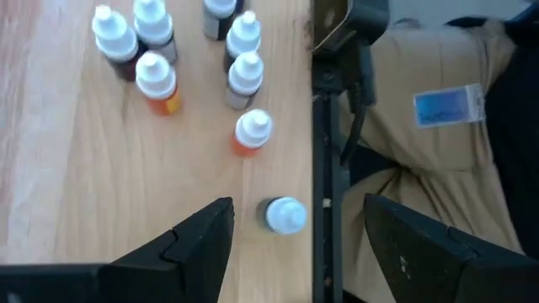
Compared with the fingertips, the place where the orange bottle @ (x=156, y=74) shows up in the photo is higher.
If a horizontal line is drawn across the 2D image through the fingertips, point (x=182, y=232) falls below it.
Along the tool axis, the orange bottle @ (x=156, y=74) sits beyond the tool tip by 28 millimeters.
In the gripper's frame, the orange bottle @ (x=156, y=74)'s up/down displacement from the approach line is 48 millimeters up.
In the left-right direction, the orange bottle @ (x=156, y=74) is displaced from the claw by 61 millimeters to the left.
